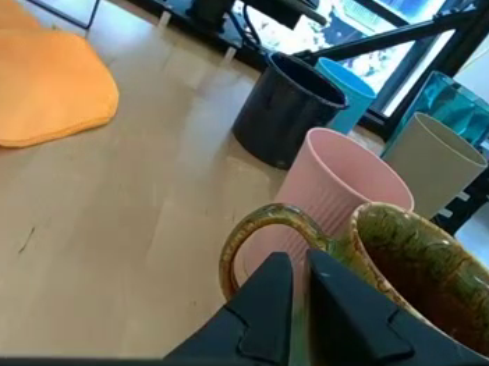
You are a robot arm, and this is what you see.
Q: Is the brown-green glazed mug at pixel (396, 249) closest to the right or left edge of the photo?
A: right
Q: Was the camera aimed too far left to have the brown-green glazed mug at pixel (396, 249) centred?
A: yes
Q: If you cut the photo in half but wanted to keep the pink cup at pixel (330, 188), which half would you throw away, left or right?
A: left
